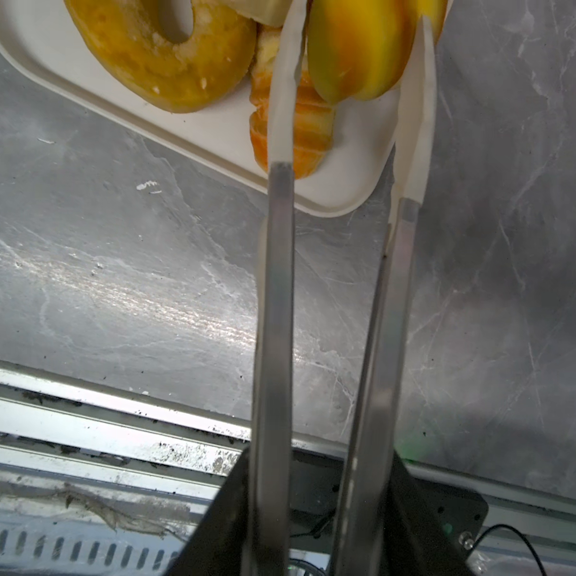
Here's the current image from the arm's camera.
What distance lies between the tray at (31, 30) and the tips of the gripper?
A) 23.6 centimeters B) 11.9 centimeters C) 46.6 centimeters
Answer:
A)
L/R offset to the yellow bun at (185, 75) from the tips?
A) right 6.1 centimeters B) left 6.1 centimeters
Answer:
B)
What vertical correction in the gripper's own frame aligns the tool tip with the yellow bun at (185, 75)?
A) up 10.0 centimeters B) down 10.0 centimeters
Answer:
A)
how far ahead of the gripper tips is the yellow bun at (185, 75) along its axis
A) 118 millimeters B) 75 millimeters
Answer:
A)
